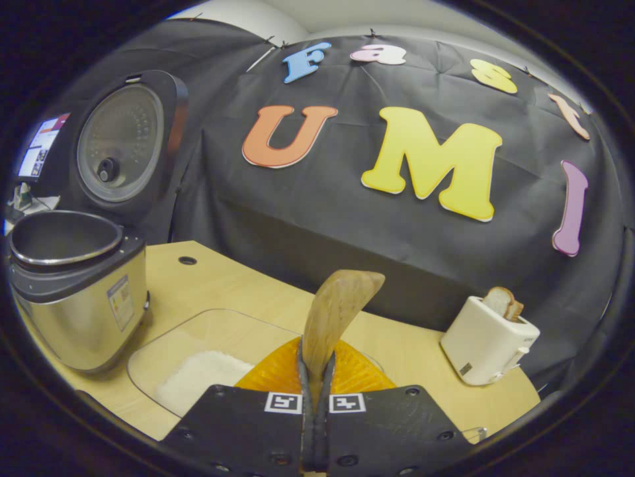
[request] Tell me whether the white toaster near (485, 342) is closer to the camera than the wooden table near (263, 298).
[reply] yes
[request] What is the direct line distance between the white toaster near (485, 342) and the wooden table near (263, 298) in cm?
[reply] Between the white toaster near (485, 342) and the wooden table near (263, 298), the distance is 47.2 centimeters.
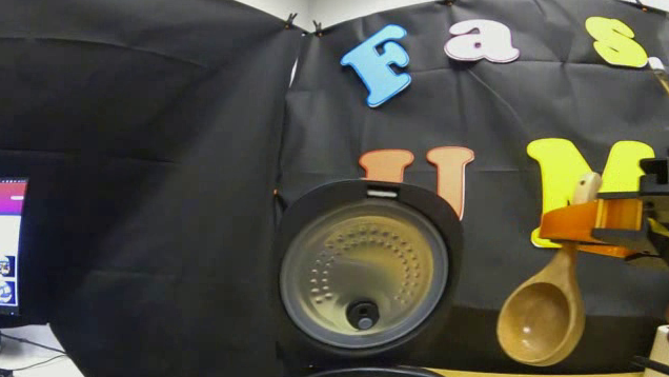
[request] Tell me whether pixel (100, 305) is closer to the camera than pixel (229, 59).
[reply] yes
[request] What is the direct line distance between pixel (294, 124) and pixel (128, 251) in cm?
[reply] Between pixel (294, 124) and pixel (128, 251), the distance is 66.3 centimeters.
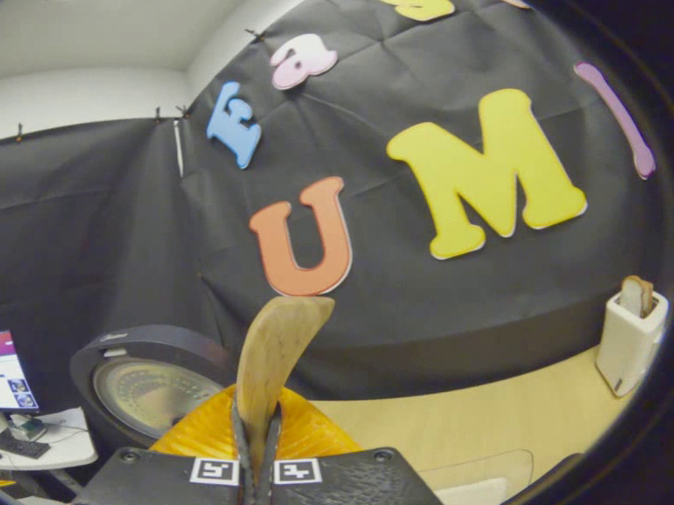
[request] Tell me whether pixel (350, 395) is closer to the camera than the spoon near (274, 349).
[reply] no
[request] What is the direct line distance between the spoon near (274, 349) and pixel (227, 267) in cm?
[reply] Between the spoon near (274, 349) and pixel (227, 267), the distance is 89.1 centimeters.
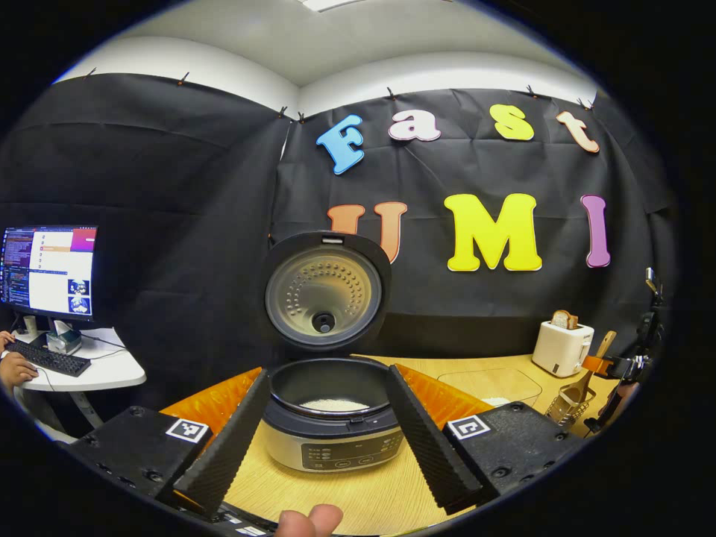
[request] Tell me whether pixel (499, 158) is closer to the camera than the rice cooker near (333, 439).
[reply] no
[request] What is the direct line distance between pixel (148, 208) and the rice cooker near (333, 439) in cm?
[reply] Between pixel (148, 208) and the rice cooker near (333, 439), the distance is 88.8 centimeters.
